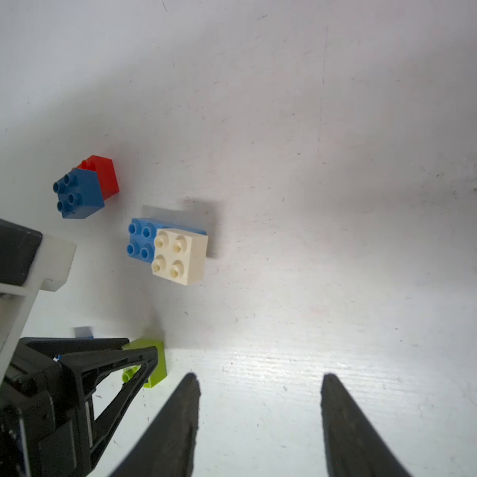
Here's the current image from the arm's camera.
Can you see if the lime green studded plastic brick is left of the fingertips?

Yes

